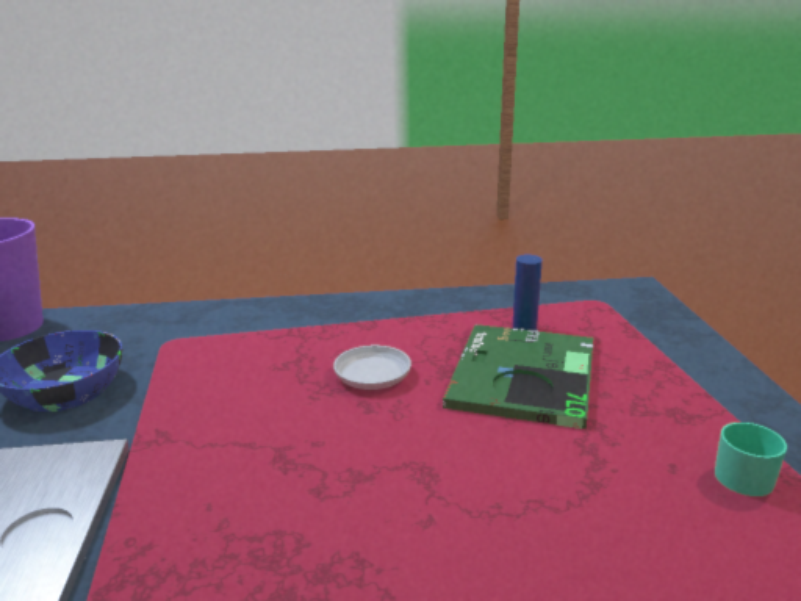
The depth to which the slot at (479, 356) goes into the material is 0.4 cm.
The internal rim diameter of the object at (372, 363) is 6.3 cm.
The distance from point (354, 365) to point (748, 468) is 31.9 cm.
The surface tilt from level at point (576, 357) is 0°.
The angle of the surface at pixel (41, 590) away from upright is 90°.
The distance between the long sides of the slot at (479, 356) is 1.1 cm.
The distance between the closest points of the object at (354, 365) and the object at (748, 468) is 24.3 cm.
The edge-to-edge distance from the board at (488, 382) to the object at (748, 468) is 9.1 cm.
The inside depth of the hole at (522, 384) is 0.4 cm.
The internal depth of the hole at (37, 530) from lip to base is 0.4 cm.
